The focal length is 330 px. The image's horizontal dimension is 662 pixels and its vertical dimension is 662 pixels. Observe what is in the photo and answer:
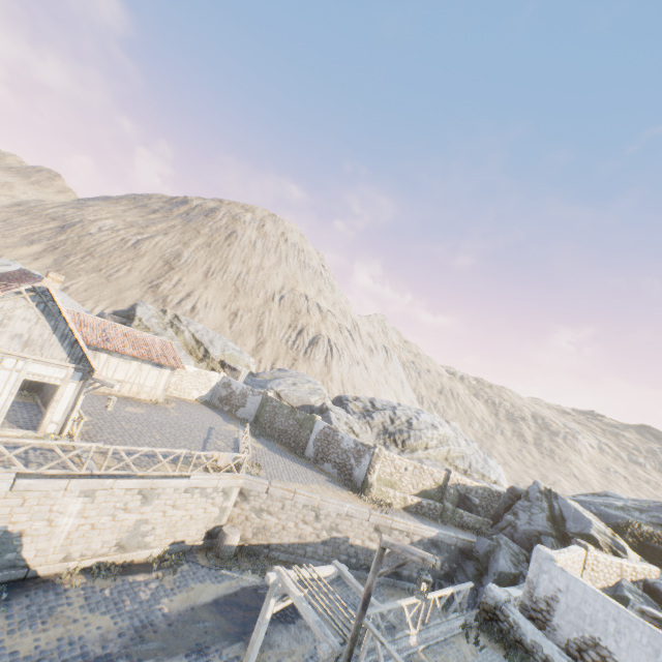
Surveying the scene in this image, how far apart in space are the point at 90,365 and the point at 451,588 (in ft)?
53.2

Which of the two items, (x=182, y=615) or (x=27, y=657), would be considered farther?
(x=182, y=615)

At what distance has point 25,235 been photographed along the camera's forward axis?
60.2 m

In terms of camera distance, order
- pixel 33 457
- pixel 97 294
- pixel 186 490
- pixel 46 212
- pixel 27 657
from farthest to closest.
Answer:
1. pixel 46 212
2. pixel 97 294
3. pixel 186 490
4. pixel 33 457
5. pixel 27 657

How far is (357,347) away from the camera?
78.4 metres

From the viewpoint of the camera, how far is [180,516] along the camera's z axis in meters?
14.7

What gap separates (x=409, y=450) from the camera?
2852 centimetres

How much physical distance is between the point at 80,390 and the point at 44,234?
2644 inches

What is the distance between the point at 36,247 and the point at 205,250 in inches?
1104

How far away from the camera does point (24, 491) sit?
10.5m

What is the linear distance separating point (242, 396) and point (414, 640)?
80.8 ft

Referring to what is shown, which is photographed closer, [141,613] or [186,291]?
[141,613]

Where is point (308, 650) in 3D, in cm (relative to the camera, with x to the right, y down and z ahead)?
(-82, 1176, 1220)

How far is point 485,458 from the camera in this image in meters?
32.9

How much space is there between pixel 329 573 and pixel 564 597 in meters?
7.81

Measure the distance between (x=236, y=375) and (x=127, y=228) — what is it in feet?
184

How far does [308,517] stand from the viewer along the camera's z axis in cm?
1766

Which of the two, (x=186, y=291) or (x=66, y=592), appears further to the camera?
(x=186, y=291)

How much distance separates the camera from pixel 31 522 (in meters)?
10.7

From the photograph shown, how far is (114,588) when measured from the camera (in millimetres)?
11742

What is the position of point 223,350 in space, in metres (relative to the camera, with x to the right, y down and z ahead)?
(-11.81, 2.11, 36.50)

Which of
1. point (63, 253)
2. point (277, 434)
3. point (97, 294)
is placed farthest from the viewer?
point (63, 253)

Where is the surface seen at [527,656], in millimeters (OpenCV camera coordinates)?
(6310, 10473, 10656)
